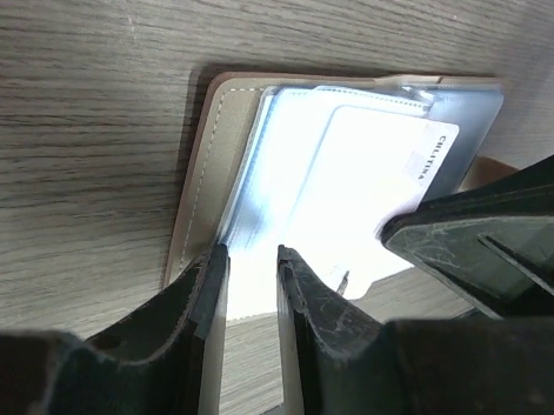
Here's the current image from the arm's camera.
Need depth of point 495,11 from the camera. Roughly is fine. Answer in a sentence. Point 495,11 has a depth from the camera of 18 cm.
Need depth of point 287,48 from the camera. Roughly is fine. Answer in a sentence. Point 287,48 has a depth from the camera of 13 cm.
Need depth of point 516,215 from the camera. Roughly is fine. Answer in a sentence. Point 516,215 has a depth from the camera of 17 cm.
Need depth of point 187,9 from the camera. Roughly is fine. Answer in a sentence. Point 187,9 has a depth from the camera of 10 cm.
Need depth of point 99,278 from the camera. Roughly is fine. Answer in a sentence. Point 99,278 has a depth from the camera of 13 cm.
